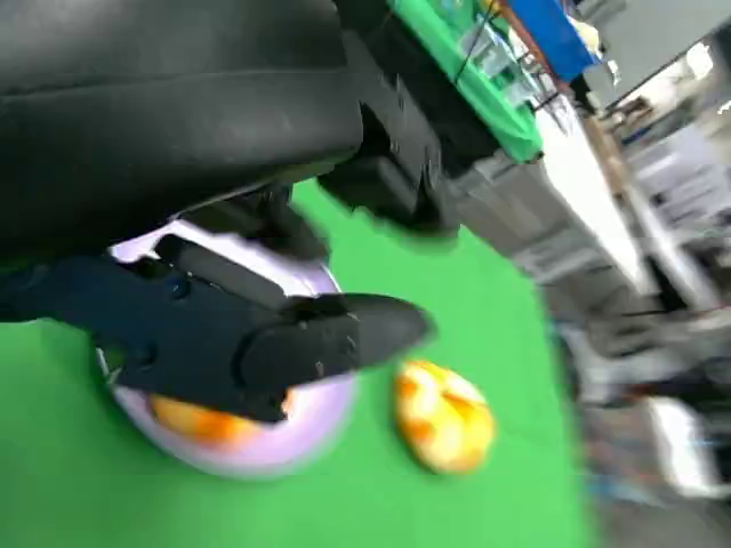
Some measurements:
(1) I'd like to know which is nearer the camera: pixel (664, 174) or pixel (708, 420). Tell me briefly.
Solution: Pixel (708, 420), it seems.
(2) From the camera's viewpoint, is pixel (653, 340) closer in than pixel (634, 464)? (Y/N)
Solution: N
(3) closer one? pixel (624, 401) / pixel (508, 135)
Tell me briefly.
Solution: Pixel (508, 135) is nearer.
